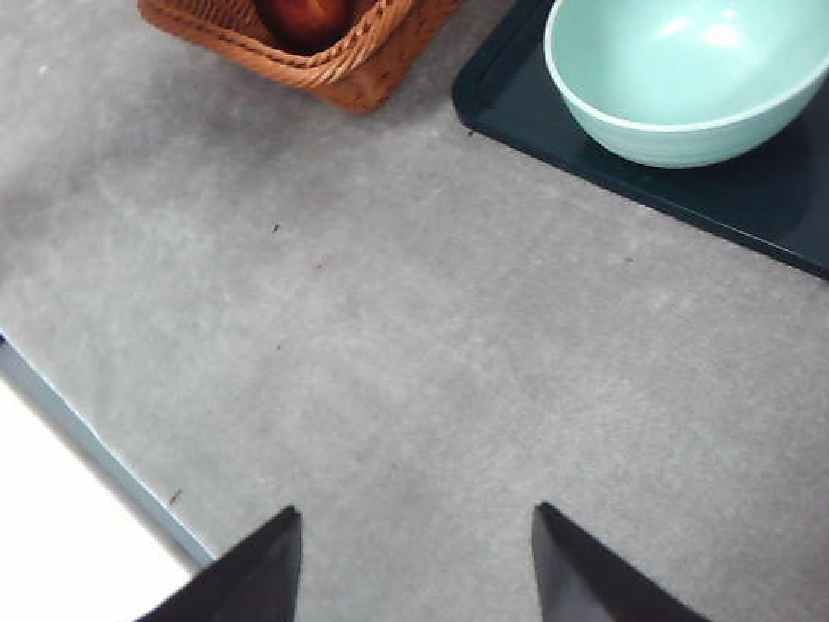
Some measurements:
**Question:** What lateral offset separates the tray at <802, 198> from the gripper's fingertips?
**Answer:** 168 mm to the right, more or less.

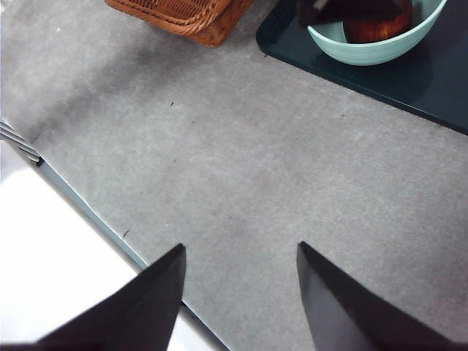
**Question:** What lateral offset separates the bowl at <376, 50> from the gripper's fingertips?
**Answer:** 109 mm to the right, more or less.

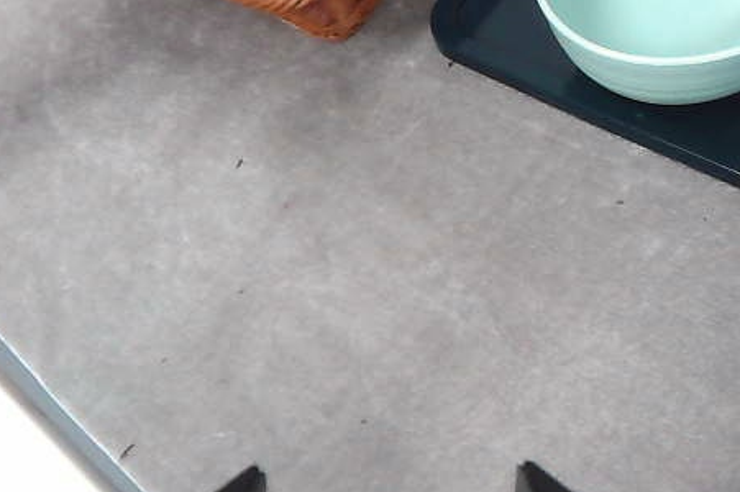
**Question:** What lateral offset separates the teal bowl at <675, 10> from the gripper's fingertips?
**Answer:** 131 mm to the right, more or less.

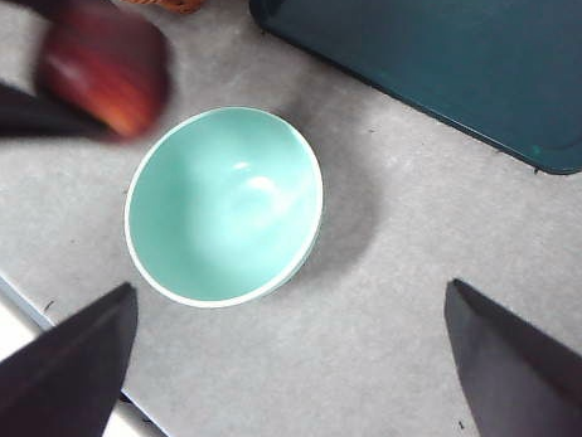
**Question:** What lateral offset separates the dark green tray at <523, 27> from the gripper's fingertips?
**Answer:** 152 mm to the right, more or less.

